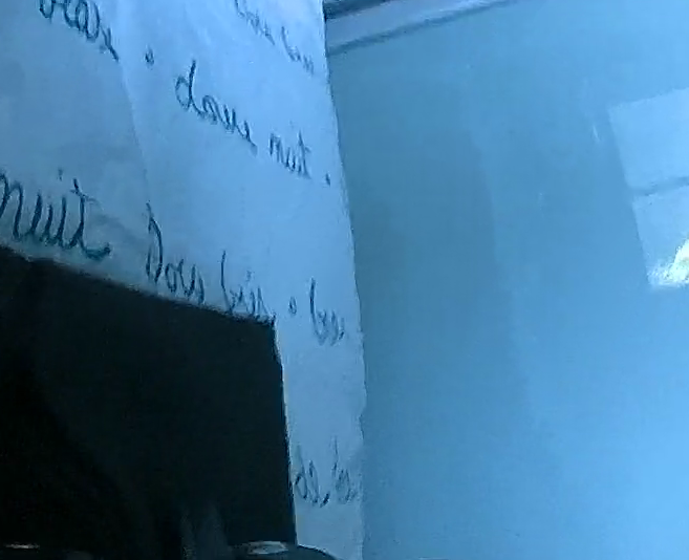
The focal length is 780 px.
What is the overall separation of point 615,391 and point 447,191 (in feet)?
0.76

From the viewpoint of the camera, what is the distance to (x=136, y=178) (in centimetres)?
21.1

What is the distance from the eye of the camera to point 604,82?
26.84 inches

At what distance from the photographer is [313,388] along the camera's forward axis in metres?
0.29

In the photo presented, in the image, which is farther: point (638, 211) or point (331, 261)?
point (638, 211)

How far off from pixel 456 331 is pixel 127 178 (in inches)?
19.64

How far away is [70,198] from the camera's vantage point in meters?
0.18

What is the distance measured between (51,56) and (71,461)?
0.10 metres

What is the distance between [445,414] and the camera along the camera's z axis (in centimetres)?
66.2

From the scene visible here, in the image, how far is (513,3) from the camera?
2.394 feet

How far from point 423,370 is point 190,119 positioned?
465 mm

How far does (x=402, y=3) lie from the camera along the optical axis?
0.77 m

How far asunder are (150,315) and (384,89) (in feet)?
1.99

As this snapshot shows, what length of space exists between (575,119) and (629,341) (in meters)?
0.20

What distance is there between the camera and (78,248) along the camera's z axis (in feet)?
0.59

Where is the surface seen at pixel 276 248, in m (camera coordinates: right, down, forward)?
(-0.025, -0.012, 0.284)

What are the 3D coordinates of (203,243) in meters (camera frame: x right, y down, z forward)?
(-0.043, -0.011, 0.236)

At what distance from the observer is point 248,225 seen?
0.27 m

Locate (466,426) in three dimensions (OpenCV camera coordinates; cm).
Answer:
(10.6, 12.1, 65.4)
